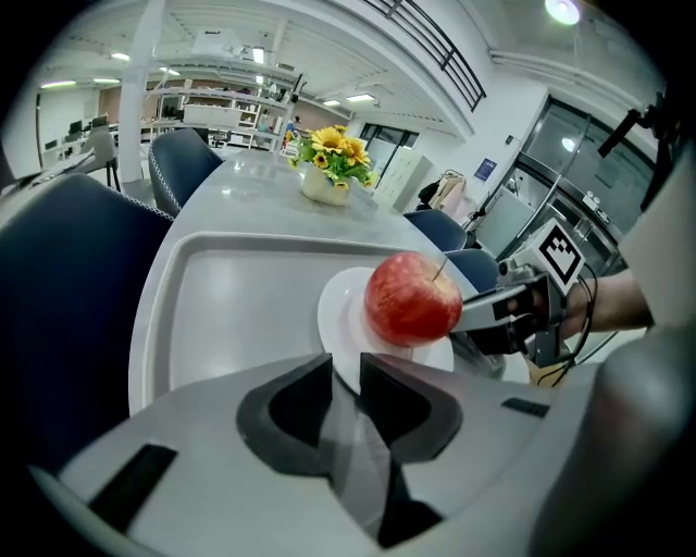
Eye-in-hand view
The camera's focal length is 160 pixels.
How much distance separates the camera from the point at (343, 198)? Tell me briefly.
Roughly 40.4 cm from the viewpoint.

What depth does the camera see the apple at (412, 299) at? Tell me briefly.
Depth: 10.1 cm.

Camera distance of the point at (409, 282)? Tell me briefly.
That's 10.6 cm.

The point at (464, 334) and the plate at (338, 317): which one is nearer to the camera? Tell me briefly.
The plate at (338, 317) is in front.

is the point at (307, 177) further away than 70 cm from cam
Nope.

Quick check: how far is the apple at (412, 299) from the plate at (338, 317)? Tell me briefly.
It's about 6.7 cm.

